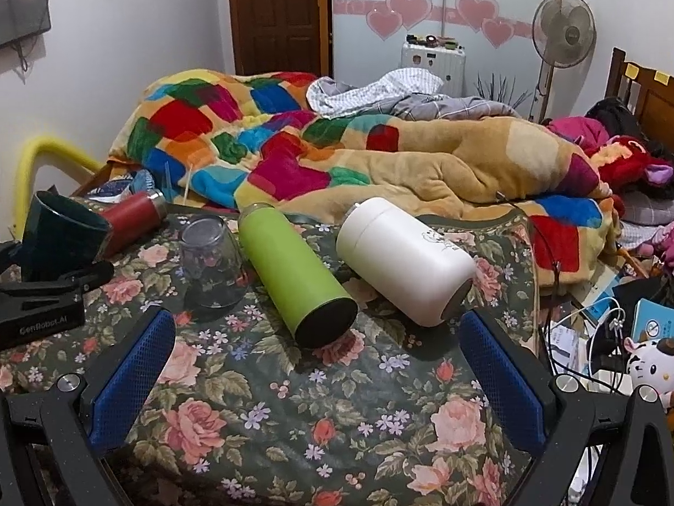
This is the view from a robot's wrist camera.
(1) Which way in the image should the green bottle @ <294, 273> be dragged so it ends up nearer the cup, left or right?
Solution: left
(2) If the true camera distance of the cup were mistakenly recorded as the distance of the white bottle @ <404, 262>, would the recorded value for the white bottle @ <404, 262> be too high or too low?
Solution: too low
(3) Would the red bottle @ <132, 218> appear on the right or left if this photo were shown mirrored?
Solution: right
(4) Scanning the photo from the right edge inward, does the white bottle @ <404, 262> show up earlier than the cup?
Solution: yes
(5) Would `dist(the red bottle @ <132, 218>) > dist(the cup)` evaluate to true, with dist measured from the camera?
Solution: yes
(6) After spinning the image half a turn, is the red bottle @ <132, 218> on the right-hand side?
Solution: yes
